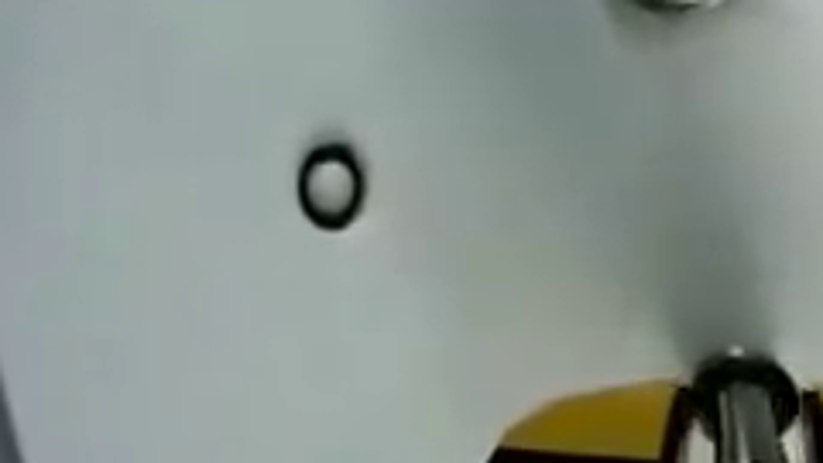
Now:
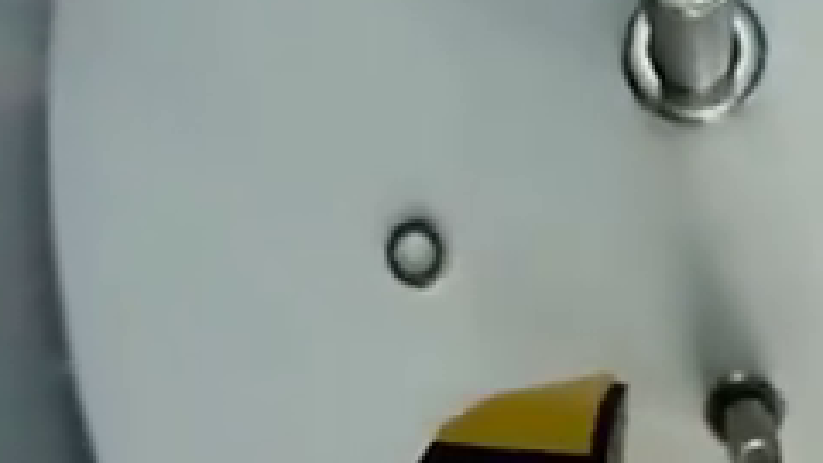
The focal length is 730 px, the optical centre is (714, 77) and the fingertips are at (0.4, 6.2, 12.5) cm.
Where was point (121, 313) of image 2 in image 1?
[35, 268]
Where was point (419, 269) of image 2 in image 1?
[336, 207]
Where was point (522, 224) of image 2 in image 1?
[464, 151]
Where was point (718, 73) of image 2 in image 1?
out of view
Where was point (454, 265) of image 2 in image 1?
[375, 201]
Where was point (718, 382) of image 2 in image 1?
[709, 355]
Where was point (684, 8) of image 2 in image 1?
out of view
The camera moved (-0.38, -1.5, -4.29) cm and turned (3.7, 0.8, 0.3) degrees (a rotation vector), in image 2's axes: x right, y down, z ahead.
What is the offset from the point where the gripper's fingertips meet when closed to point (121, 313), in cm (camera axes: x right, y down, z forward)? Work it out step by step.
Match in image 1: (35, 268)
Lens distortion: too large to triangulate
Depth ~ 17.6 cm
Right of the camera ~ -20.0 cm
Down from the camera ~ 8.0 cm
Offset = (right, down, depth) - fingertips = (-20.0, 8.0, 17.6) - (0.4, 6.2, 12.5) = (-20.4, 1.8, 5.1) cm
Between the fingers? no
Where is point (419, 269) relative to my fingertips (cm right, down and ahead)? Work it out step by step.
Match in image 1: (336, 207)
Lens distortion: too large to triangulate
Depth ~ 18.4 cm
Right of the camera ~ -8.1 cm
Down from the camera ~ 5.3 cm
Offset = (right, down, depth) - fingertips = (-8.1, 5.3, 18.4) - (0.4, 6.2, 12.5) = (-8.5, -0.9, 5.9) cm
Between the fingers? no
